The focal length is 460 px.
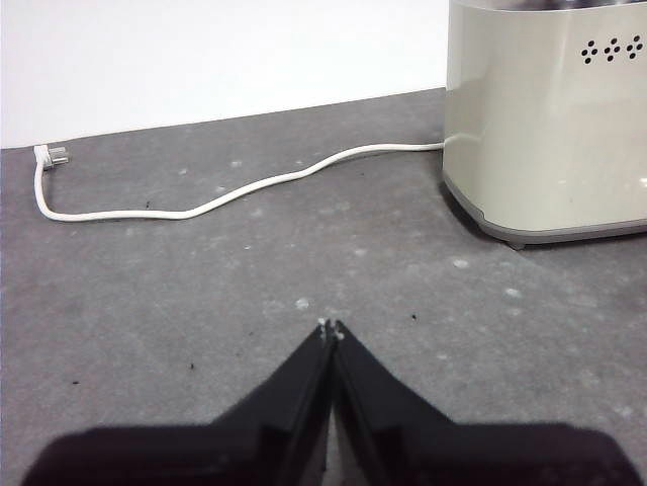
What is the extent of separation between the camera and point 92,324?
0.334 meters

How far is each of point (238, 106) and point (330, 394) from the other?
66.9 cm

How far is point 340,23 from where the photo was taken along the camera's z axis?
0.685 metres

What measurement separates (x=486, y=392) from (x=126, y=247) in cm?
32.8

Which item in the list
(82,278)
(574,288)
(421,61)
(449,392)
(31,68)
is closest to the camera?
(449,392)

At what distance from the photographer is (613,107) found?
28.8 cm

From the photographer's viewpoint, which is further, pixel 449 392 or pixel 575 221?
pixel 575 221

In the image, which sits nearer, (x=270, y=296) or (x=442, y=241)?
(x=270, y=296)

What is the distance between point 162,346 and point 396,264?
7.06 inches

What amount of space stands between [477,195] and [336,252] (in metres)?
0.121

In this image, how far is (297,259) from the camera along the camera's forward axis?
0.378 meters

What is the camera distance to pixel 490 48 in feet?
0.981

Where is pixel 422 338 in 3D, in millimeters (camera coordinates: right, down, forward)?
(57, 60, 290)

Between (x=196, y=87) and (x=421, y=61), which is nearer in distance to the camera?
(x=196, y=87)

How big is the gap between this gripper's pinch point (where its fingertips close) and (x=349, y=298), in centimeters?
19.9

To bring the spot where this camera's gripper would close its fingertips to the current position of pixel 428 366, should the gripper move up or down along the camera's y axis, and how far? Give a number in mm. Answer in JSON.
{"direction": "down", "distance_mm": 45}

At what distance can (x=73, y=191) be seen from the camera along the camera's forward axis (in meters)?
0.539

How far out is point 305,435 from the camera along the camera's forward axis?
87 mm

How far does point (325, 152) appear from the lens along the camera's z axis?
569 mm

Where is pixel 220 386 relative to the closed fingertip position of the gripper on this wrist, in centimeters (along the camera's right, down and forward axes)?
(-6.6, 5.8, 14.2)

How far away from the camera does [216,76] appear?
0.689m

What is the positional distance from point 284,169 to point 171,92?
0.277 m

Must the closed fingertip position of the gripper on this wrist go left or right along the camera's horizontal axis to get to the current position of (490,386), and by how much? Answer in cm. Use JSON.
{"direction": "right", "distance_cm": 8.9}

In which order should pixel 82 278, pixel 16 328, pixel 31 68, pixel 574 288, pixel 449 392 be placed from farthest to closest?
pixel 31 68, pixel 82 278, pixel 16 328, pixel 574 288, pixel 449 392

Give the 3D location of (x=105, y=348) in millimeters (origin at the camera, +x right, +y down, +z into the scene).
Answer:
(-152, 71, 312)

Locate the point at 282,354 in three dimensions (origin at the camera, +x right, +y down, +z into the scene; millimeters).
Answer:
(-31, 70, 291)

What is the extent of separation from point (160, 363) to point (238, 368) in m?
0.052
